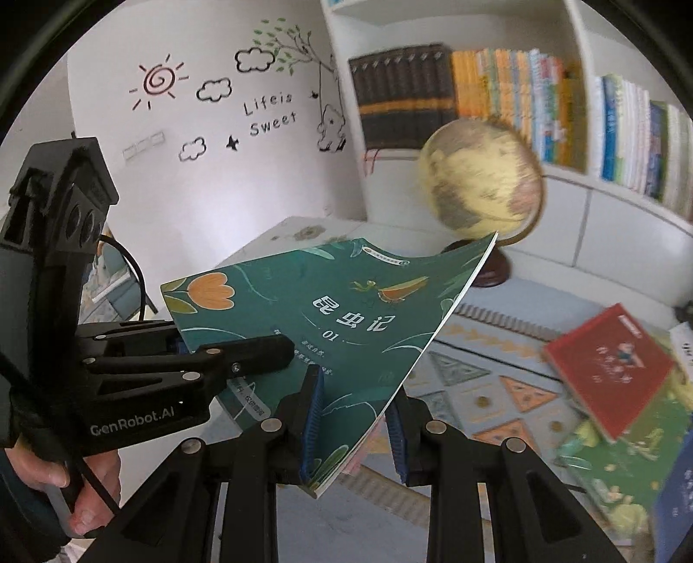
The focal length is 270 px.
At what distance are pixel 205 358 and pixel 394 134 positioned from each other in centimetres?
55.6

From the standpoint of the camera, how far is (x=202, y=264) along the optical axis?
1371 millimetres

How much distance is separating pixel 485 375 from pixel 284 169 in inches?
69.81

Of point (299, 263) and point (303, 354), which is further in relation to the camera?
point (299, 263)

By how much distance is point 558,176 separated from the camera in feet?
1.046

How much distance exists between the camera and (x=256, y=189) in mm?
1494

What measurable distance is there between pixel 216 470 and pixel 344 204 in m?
2.326

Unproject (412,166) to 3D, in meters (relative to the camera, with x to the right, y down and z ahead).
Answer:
(0.130, -0.290, 0.487)

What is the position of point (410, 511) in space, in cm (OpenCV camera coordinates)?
(5.7, 19.1, 19.0)

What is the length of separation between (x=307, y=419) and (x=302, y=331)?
8.4cm

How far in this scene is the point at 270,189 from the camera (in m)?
1.576

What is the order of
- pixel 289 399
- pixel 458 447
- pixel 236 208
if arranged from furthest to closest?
1. pixel 236 208
2. pixel 289 399
3. pixel 458 447

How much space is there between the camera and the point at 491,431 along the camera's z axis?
0.760 feet

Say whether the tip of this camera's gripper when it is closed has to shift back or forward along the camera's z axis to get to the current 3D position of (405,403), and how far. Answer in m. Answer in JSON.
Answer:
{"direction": "back", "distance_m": 0.035}

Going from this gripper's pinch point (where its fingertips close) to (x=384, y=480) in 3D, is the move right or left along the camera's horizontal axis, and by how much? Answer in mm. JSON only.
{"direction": "right", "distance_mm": 33}

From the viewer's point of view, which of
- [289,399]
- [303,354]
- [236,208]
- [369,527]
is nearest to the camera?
[289,399]

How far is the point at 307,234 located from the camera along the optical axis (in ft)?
2.217

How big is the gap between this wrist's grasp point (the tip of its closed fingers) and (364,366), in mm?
10

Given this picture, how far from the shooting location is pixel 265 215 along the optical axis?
5.301 feet

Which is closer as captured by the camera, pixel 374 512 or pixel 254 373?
pixel 254 373

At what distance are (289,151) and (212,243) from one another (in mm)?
821

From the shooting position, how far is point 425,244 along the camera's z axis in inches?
20.85

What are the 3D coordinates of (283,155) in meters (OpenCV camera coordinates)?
(-0.448, -1.019, 1.557)

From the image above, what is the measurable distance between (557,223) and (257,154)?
161.7cm

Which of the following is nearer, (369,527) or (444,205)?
(369,527)

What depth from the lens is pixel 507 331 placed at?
32.4cm

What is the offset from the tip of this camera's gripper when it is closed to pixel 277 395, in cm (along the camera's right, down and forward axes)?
(-3.9, 1.0, 0.2)
